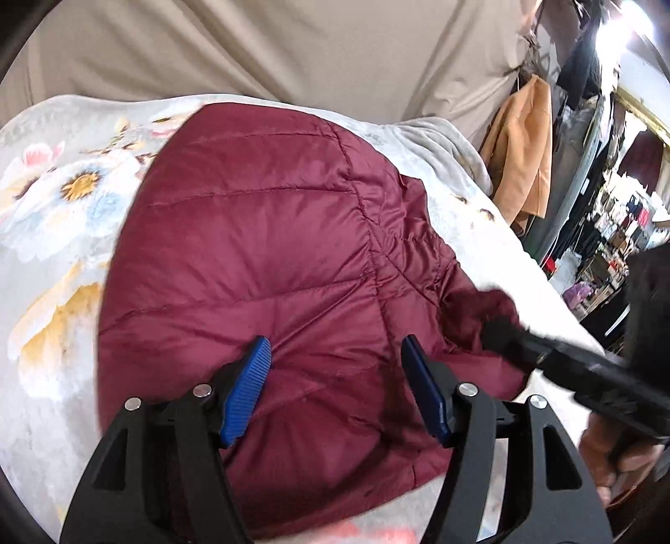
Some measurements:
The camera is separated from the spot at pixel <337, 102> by 22 in.
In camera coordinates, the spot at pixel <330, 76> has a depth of 19 in.
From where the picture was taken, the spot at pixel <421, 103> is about 23 in away.
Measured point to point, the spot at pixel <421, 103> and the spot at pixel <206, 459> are 32 in apart.
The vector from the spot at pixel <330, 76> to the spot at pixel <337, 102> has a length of 3 in.
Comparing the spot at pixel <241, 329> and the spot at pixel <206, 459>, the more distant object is the spot at pixel <241, 329>.
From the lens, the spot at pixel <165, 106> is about 14 in away.
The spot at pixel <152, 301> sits 4 in from the camera.
